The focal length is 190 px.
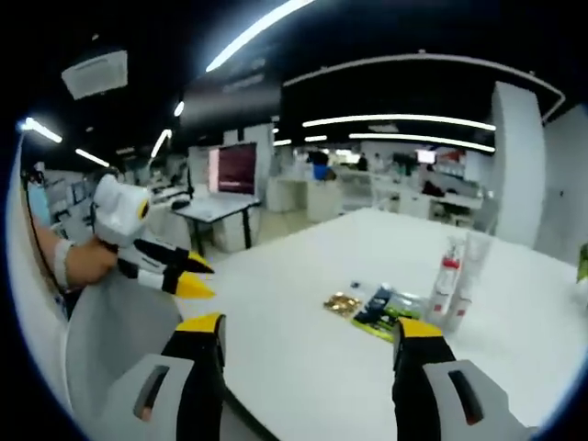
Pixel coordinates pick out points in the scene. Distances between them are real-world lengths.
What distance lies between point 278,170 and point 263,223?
1.375m

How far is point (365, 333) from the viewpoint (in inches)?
11.74

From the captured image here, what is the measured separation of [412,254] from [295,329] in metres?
0.467

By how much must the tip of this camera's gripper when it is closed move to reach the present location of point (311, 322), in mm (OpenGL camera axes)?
(-1, -116, -201)

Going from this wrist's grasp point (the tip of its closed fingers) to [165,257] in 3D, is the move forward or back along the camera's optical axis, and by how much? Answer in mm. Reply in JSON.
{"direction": "forward", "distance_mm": 70}

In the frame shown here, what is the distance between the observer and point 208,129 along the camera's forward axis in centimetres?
67.0

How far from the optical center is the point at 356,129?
177.22 inches

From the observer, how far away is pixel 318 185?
9.797 ft

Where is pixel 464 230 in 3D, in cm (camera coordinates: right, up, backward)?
(88.3, -0.3, -82.8)

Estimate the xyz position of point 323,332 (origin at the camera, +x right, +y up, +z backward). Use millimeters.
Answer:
(31, -179, -307)

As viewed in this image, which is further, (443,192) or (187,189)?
(443,192)

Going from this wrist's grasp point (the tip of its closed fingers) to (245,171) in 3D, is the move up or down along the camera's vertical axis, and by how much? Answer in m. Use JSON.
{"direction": "up", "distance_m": 0.287}

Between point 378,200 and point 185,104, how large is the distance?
200.7cm

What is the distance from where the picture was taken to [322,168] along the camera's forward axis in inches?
120.56

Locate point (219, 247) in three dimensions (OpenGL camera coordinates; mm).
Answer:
(-1012, -208, -2101)

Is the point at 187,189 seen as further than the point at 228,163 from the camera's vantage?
Yes

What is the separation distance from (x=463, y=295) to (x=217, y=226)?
85.88 inches

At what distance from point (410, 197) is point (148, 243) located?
8.252 feet

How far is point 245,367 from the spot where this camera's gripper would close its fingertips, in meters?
0.208

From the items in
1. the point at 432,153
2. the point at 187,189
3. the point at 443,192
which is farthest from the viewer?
the point at 432,153

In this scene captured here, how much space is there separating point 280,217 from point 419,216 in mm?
2391

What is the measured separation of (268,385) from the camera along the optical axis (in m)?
0.203

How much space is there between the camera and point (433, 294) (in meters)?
0.282

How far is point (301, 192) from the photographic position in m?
3.772

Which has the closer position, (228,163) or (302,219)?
(228,163)

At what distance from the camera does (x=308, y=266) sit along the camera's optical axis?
1.736ft

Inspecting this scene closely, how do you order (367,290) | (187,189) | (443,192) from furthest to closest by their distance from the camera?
(443,192)
(187,189)
(367,290)
